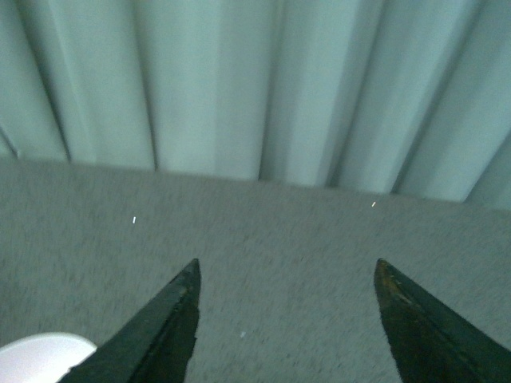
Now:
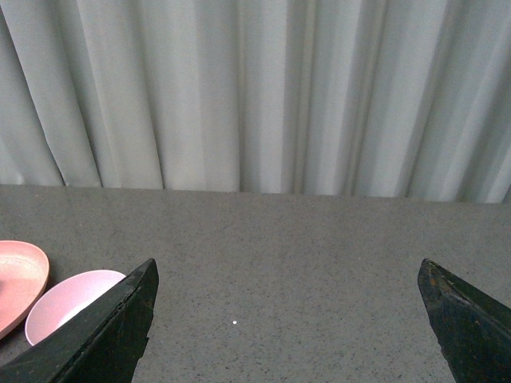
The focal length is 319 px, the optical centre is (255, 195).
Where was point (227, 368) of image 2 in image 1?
out of view
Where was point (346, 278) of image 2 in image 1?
hidden
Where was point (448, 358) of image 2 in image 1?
on the gripper
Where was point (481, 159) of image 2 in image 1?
out of view
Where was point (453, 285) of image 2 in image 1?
on the gripper
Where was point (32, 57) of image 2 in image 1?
out of view
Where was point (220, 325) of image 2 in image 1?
out of view
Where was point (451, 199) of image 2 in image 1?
out of view
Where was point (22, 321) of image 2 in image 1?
out of view
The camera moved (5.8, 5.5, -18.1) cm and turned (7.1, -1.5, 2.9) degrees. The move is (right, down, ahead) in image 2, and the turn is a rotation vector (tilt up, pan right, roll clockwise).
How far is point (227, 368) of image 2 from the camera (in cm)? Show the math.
In image 1: out of view, so can't triangulate
Depth by eye ≈ 36.2 cm
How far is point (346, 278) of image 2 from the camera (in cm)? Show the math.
In image 1: hidden, so can't triangulate
Depth by eye ≈ 48.3 cm
